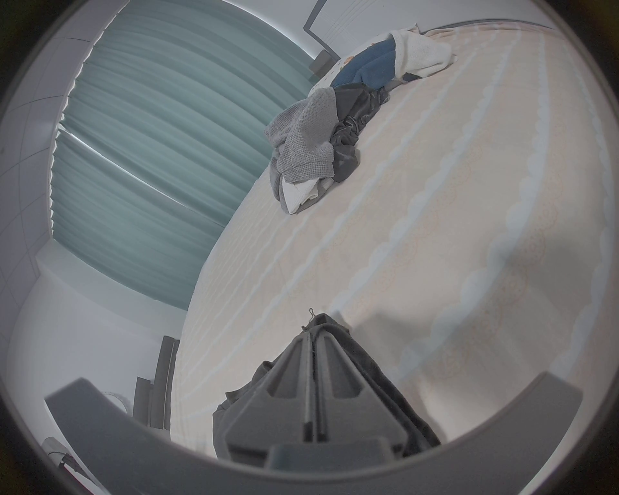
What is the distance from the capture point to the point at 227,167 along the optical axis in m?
1.264

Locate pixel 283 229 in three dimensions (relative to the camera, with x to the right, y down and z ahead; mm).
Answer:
(-49, -34, 316)

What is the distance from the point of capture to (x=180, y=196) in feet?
4.165

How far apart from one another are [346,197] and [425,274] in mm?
144

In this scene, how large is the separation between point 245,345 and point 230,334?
8.7 cm

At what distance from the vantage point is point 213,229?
1556 mm

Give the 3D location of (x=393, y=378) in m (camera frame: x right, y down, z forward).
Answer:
(0.056, 0.086, 0.086)

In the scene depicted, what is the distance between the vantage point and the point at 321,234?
0.218 metres

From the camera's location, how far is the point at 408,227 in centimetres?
12.8

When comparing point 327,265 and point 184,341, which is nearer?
point 327,265

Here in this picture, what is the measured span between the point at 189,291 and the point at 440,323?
8.410 feet

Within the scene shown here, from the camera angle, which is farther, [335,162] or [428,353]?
[335,162]

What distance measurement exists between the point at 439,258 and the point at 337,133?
25.3 centimetres

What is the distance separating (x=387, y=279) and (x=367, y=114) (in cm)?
32.5

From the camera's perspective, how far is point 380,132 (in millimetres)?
223

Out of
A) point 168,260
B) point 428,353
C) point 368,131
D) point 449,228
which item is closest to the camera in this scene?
point 428,353

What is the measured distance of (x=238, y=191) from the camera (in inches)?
55.61

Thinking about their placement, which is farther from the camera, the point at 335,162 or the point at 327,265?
the point at 335,162

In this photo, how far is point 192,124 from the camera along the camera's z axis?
97.0cm

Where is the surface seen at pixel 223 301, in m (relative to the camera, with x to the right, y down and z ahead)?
(-0.231, 0.146, 0.414)

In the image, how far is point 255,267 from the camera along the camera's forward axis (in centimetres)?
34.0

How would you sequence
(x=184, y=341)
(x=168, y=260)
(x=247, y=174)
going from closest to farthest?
(x=184, y=341)
(x=247, y=174)
(x=168, y=260)

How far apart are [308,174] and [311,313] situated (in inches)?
6.96
